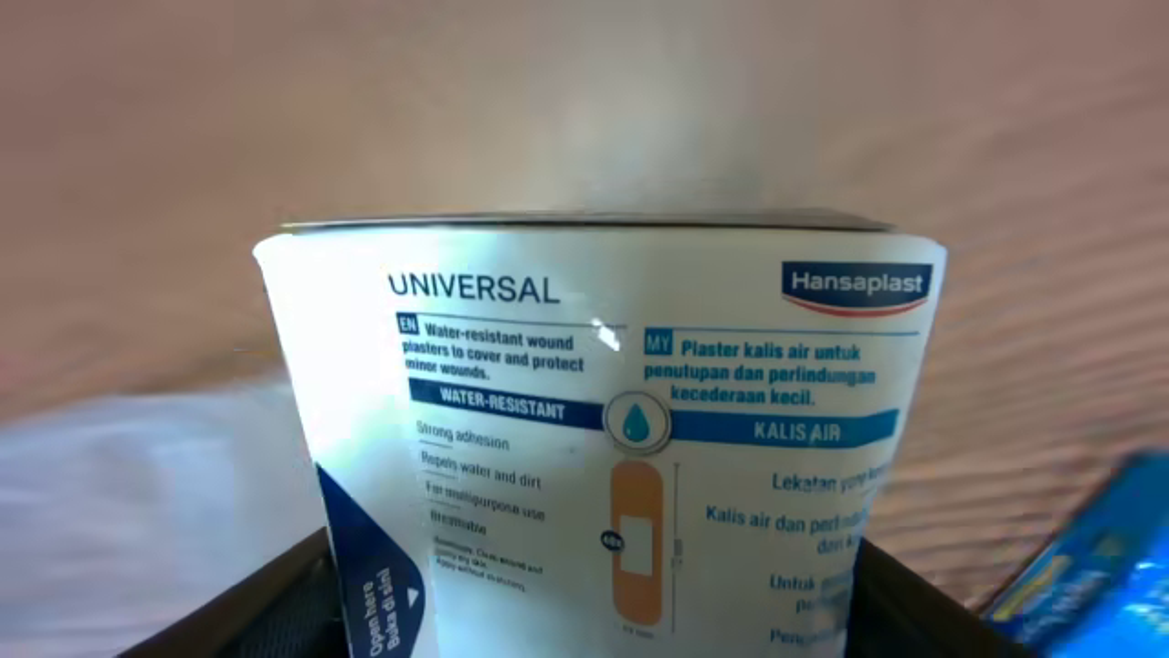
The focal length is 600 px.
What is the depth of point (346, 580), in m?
0.080
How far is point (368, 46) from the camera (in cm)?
19.9
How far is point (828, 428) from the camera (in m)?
0.064
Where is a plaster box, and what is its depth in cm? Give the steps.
Location: (621, 456)
Endpoints: (305, 436), (899, 436)
Apparent size = 899 - 305 = 594 px
Physical size ≈ 7.5 cm
Distance = focal length * physical size / apparent size = 600 * 7.5 / 594 = 7.6 cm
